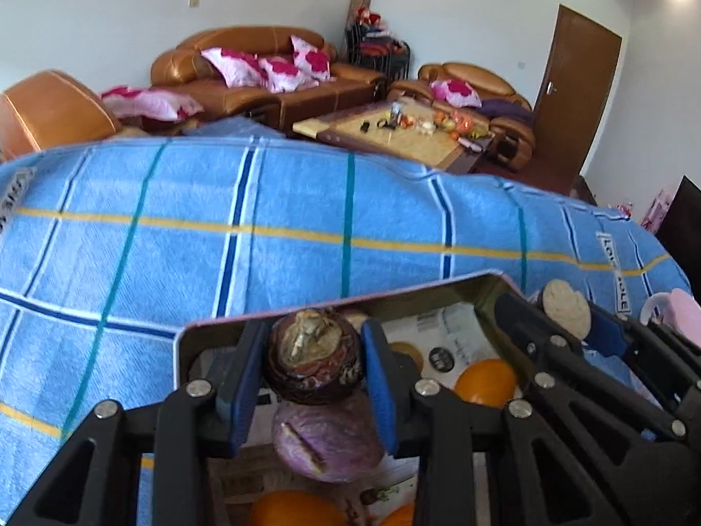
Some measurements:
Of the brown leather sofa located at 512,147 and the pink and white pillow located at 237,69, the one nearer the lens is the pink and white pillow.
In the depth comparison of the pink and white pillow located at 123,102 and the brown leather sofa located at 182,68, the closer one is the pink and white pillow.
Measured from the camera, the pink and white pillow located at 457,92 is 103.4 in away.
